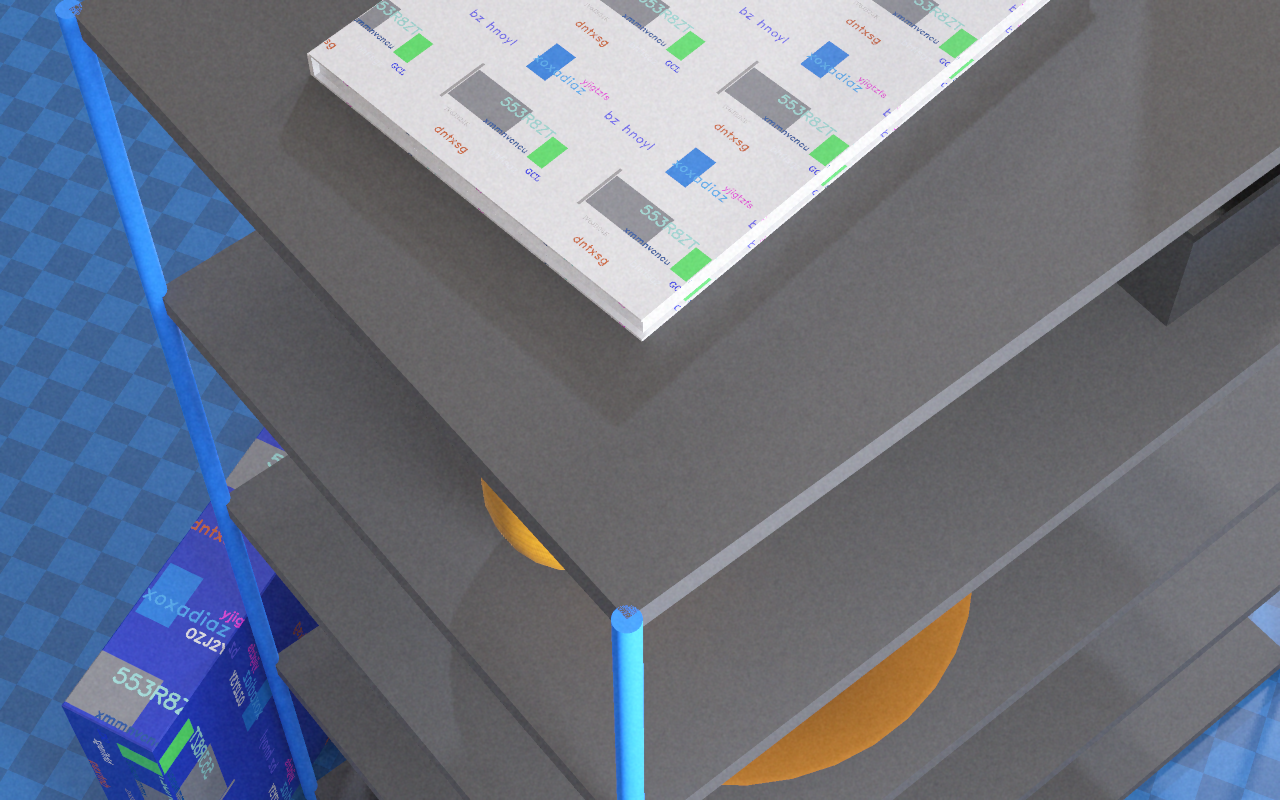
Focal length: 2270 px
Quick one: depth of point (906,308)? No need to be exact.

67cm.

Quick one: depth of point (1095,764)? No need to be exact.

126cm.

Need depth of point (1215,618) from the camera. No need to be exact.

113cm.

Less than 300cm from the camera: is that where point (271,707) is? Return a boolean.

True

